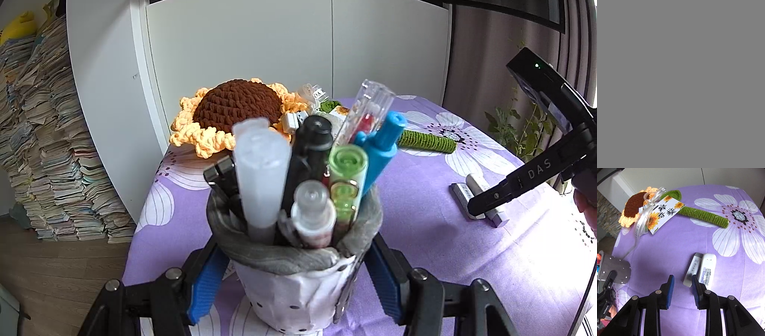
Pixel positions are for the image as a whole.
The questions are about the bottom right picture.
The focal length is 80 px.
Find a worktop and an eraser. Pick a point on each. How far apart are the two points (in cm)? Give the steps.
Worktop: at (729, 278), depth: about 12.3 cm
Eraser: at (692, 270), depth: about 13.6 cm
Gap in the image plane: about 6.9 cm
Depth gap = 13.6 - 12.3 = 1.3 cm
Distance = sqrt(gap in the image plane^2 + depth gap^2) = sqrt(6.9^2 + 1.3^2) = 7.0 cm
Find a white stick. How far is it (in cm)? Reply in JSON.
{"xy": [708, 268], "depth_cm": 12.3}
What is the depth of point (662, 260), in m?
0.17
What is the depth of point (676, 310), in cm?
12.8
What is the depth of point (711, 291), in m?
0.08
